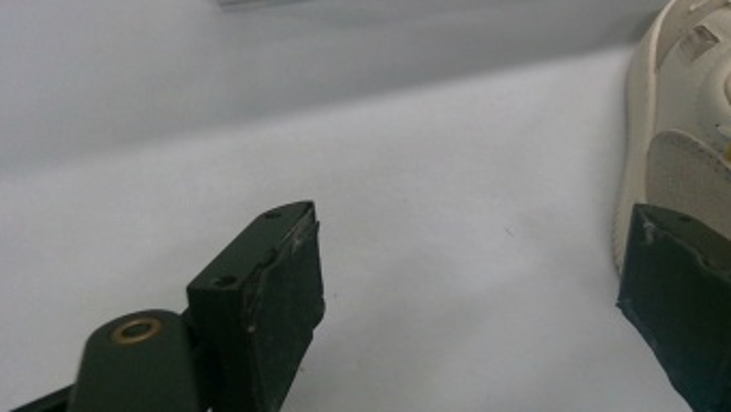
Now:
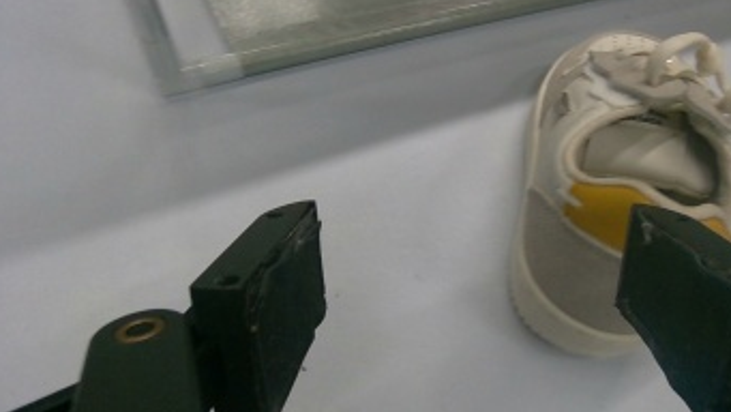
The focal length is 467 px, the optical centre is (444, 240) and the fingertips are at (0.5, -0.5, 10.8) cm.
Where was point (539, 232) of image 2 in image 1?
[679, 183]
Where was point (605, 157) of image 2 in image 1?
out of view
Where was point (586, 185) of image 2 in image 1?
out of view
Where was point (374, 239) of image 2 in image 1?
[456, 184]
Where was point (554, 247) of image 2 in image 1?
[703, 200]
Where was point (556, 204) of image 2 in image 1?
[712, 147]
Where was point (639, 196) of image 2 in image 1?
out of view
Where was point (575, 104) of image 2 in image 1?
[724, 34]
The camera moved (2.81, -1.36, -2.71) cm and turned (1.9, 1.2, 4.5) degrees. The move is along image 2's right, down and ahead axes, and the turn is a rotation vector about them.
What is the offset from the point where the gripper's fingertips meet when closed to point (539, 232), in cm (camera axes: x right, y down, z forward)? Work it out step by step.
Same point in image 1: (679, 183)
Lens distortion: small
Corrected for the turn = (679, 183) rotated by (-1.9, -1.2, -4.5) degrees = (661, 182)
Parallax in x = 661 - 539 = 122 px
Pixels from centre = 661 - 444 = 217 px
Depth = (focal length · move right - pixels from centre · move ahead) / parallax = (467 · 2.81 - 217 · (-2.71)) / 122 = (1312.27 - (-588.07)) / 122 = 1900.34 / 122 = 15.6 cm
Right of the camera = (x - centre x) · depth / focal length = (539 - 444) · 15.6 / 467 = 3.2 cm
Down from the camera = (y - centre y) · depth / focal length = (232 - 240) · 15.6 / 467 = -0.3 cm
From the fingertips = (right, down, depth) - fingertips = (3.2, -0.3, 15.6) - (0.5, -0.5, 10.8) = (2.7, 0.2, 4.8) cm
Between the fingers? no
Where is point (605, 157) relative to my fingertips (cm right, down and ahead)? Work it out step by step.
Same point in image 1: out of view, so can't triangulate
Depth by eye ≈ 16.2 cm
Right of the camera = (x - centre x) · depth / focal length = (605 - 444) · 16.2 / 467 = 5.6 cm
Down from the camera = (y - centre y) · depth / focal length = (157 - 240) · 16.2 / 467 = -2.9 cm
From the fingertips = (right, down, depth) - fingertips = (5.6, -2.9, 16.2) - (0.5, -0.5, 10.8) = (5.1, -2.4, 5.4) cm
Between the fingers? no
